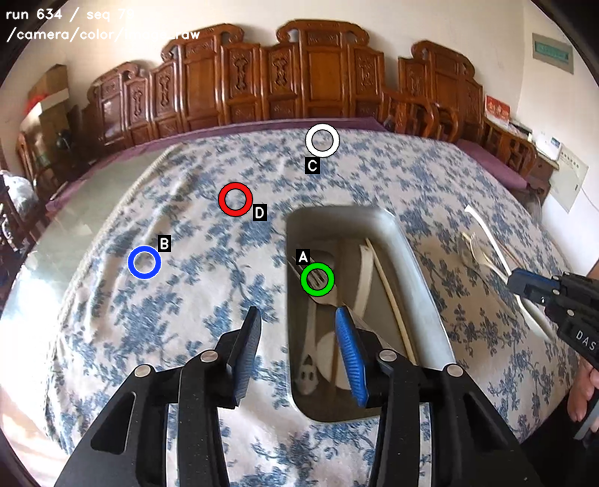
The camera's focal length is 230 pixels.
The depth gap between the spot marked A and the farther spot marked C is 31.9cm.
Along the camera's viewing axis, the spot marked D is 36.3cm out.
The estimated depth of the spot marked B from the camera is 26.9cm.
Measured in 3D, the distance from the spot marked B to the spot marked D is 17.8cm.
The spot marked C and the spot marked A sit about 45.6cm from each other.
